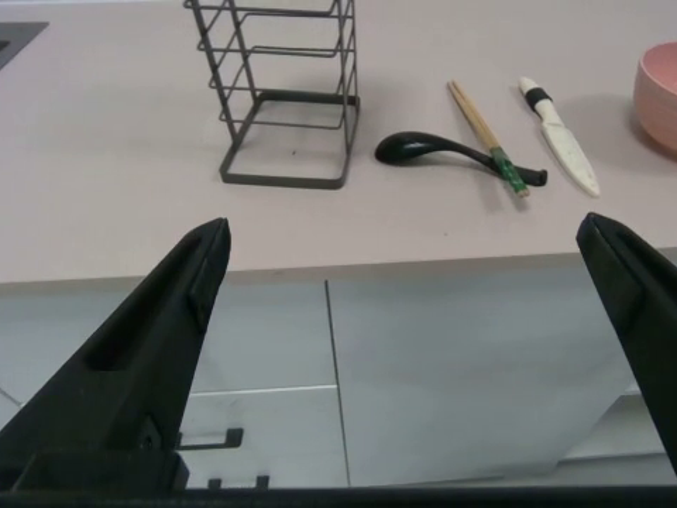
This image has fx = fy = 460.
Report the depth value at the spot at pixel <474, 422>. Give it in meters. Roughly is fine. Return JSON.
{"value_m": 0.64}
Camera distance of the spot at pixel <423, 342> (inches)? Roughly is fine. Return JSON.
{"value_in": 18}
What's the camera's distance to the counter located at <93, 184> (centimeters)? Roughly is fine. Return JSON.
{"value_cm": 45}
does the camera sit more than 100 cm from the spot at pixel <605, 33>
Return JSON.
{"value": false}
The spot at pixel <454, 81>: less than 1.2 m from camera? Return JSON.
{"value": true}
